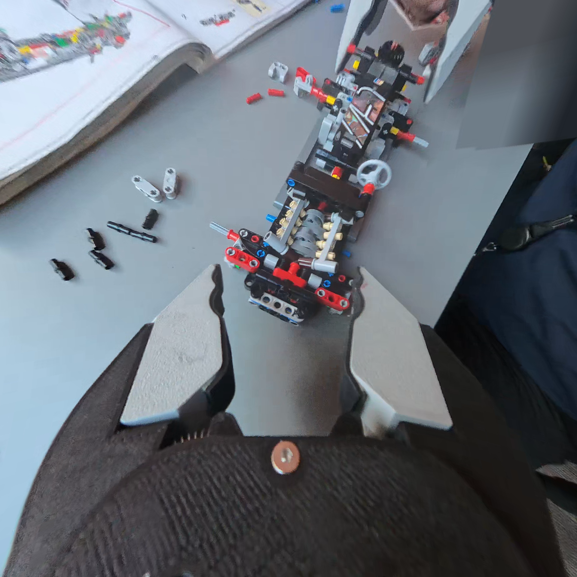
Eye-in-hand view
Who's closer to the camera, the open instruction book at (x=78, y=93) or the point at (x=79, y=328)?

point at (x=79, y=328)

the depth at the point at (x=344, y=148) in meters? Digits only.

0.174

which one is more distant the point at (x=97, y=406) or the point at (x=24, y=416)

point at (x=24, y=416)

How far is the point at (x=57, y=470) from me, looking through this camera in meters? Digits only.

0.051

